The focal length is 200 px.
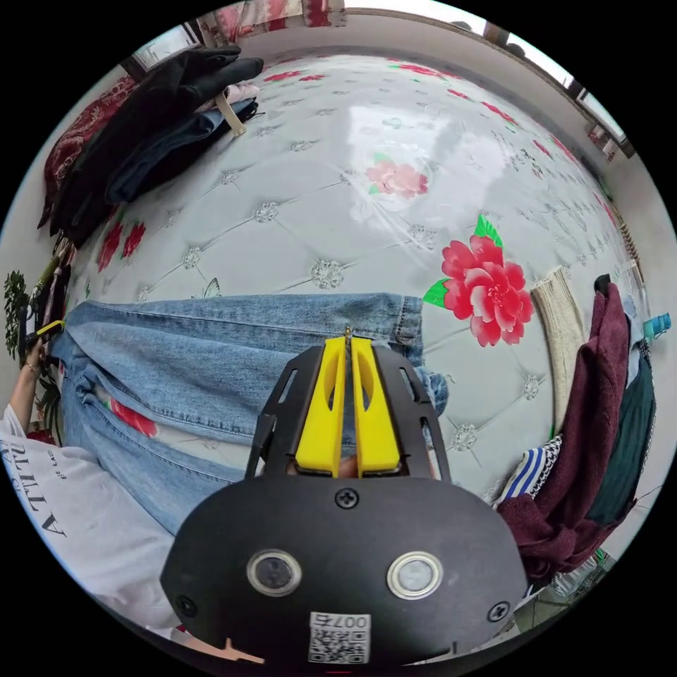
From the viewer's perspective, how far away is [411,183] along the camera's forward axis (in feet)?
0.65

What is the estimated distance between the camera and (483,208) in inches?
7.63

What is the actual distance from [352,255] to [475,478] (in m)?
0.31

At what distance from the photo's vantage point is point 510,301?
0.19 m

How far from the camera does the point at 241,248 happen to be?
0.661ft

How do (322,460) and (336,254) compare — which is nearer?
(322,460)

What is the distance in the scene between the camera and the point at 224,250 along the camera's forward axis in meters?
0.20

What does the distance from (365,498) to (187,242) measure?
1.098ft

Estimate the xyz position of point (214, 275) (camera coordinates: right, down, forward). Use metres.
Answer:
(-0.151, -0.083, 0.201)

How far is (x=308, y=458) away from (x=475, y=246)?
27.3 cm

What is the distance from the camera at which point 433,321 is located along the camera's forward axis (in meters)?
0.19

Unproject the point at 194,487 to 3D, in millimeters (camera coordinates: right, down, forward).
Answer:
(-198, 195, 183)

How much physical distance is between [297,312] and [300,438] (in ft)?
0.43

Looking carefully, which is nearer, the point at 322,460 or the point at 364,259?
the point at 322,460

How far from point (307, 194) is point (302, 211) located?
3.0 centimetres

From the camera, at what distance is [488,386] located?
18.4cm

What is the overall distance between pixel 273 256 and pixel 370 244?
107 mm

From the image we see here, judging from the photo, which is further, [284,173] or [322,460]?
[284,173]

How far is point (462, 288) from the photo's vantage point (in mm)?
191

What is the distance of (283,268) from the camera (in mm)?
198

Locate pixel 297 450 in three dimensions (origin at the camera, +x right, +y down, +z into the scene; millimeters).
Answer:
(-15, 37, 62)
